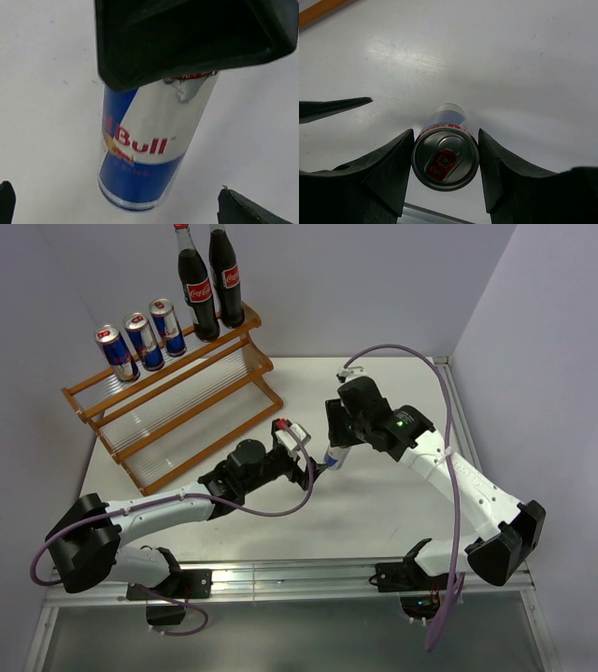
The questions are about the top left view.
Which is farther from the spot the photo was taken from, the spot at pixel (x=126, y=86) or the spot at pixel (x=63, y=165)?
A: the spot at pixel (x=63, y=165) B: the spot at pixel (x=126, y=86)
A
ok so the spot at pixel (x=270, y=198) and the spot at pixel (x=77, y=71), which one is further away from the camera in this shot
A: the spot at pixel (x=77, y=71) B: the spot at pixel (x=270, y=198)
A
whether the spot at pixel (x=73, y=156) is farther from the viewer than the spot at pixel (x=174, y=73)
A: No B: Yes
B
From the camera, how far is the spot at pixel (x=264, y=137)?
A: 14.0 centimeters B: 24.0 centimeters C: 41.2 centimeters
C
